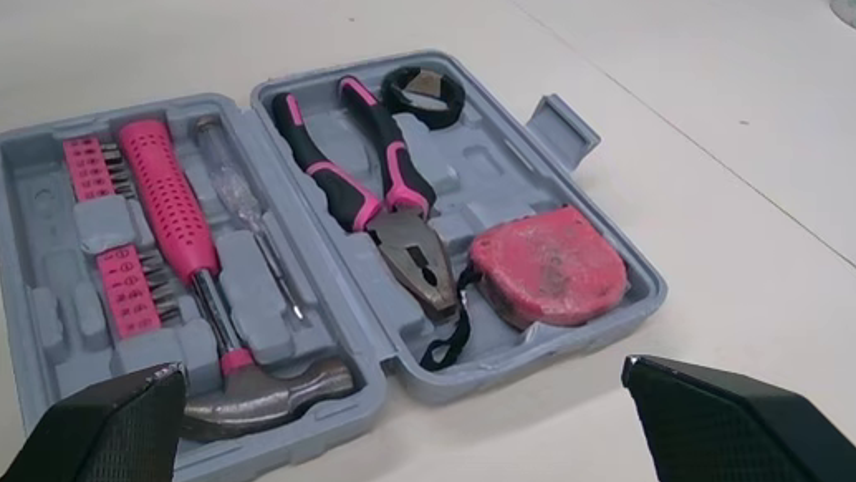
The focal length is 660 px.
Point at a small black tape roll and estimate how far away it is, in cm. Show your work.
Pixel: (404, 81)
Edges: (384, 79), (460, 110)
Apparent size = √((460 − 384)² + (110 − 79)²) = 82 px
Actual size ≈ 4.4 cm
Depth = focal length × actual size / apparent size = 660 × 4.4 / 82 = 35.4 cm
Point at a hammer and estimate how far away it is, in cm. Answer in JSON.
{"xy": [259, 401], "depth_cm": 22.8}
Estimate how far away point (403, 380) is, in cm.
25.1
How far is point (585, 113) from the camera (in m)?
0.374
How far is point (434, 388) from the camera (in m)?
0.237
